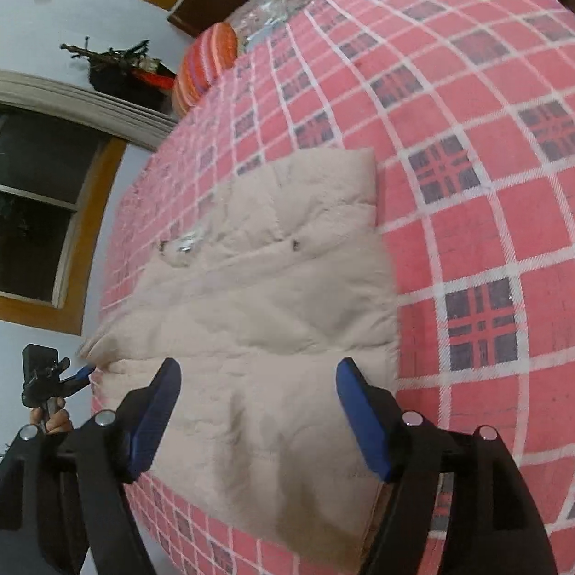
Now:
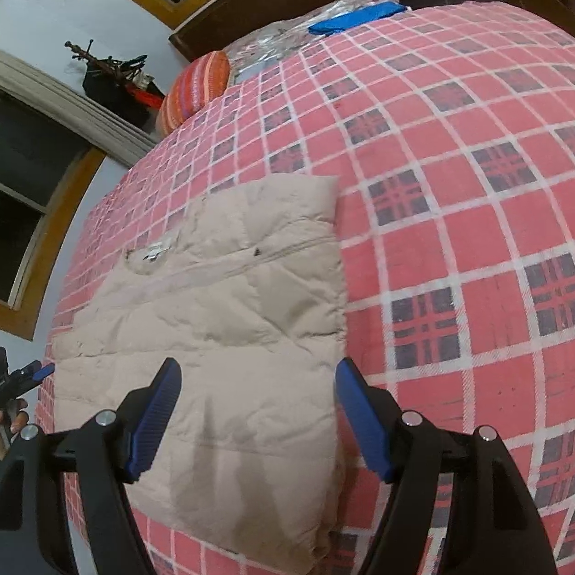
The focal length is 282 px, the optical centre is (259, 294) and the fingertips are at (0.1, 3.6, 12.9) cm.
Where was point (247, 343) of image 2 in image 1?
[293, 351]
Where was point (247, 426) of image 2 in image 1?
[296, 436]
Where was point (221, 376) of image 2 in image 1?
[267, 385]
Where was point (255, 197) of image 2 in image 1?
[284, 178]
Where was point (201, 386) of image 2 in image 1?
[248, 396]
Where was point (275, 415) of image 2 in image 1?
[324, 429]
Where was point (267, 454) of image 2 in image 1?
[317, 463]
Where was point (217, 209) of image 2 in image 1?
[245, 194]
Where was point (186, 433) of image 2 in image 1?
[236, 442]
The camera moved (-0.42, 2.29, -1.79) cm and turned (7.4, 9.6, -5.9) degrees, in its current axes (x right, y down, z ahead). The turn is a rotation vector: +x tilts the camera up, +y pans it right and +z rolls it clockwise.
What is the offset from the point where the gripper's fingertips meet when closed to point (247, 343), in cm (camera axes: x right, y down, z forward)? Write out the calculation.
In image 1: (293, 351)
Lens distortion: small
Corrected for the turn = (293, 351) rotated by (-7.4, -9.6, 5.9) degrees = (238, 391)
Parallax in y = 391 − 343 = 48 px
Pixels from centre = 391 − 294 = 97 px
Depth = (focal length × move down − pixels from centre × move ahead) ÷ parallax = (282 × 2.29 − 97 × (-1.79)) ÷ 48 = (645.78 − (-173.63)) ÷ 48 = 819.41 ÷ 48 = 17.1 cm
Right of the camera = (x − centre x) × depth ÷ focal length = (247 − 259) × 17.1 ÷ 282 = -0.7 cm
Down from the camera = (y − centre y) × depth ÷ focal length = (343 − 294) × 17.1 ÷ 282 = 3.0 cm
From the fingertips = (right, down, depth) − fingertips = (-0.7, 3.0, 17.1) − (0.1, 3.6, 12.9) = (-0.8, -0.6, 4.2) cm
Between the fingers? no
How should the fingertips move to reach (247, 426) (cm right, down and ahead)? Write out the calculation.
In image 1: (296, 436)
Lens distortion: too large to triangulate
Estimated depth ≈ 15.6 cm
Right of the camera ≈ -0.7 cm
Down from the camera ≈ 7.9 cm
From the fingertips = (right, down, depth) − fingertips = (-0.7, 7.9, 15.6) − (0.1, 3.6, 12.9) = (-0.8, 4.3, 2.7) cm
Between the fingers? no
